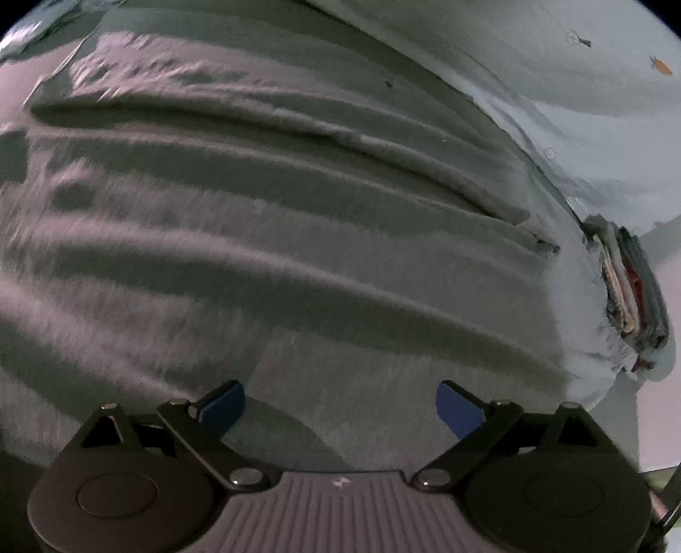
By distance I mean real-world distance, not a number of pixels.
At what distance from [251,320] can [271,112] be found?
174 millimetres

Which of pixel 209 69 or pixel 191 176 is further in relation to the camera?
pixel 209 69

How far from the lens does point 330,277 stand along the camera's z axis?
7.97 inches

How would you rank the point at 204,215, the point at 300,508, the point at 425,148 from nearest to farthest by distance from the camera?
the point at 300,508, the point at 204,215, the point at 425,148

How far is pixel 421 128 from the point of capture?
328mm

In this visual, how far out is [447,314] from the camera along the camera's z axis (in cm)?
24.2

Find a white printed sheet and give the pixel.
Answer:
(596, 85)

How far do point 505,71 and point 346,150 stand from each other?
455mm

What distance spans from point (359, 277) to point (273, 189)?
8.5 centimetres

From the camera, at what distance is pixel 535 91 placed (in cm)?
42.2

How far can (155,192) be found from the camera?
6.39 inches

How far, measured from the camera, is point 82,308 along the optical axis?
0.125 metres

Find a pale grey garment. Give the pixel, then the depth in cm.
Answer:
[298, 213], 20.9 cm

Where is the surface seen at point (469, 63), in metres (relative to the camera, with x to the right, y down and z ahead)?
(0.237, -0.456, 0.423)

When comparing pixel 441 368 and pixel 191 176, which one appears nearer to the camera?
pixel 191 176

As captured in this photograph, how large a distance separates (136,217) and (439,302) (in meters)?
0.224

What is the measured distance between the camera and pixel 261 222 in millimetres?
193

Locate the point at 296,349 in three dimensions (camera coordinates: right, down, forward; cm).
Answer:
(-2.6, 2.3, 18.0)

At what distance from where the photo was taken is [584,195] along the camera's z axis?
555mm
